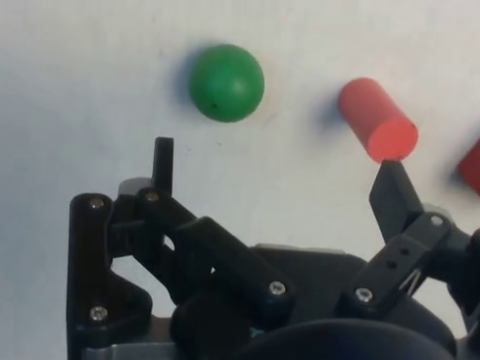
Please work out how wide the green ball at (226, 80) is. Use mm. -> 42
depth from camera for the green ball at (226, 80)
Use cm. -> 32.9
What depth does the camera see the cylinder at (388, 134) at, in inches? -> 13.1
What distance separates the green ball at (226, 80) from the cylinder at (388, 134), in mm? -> 94
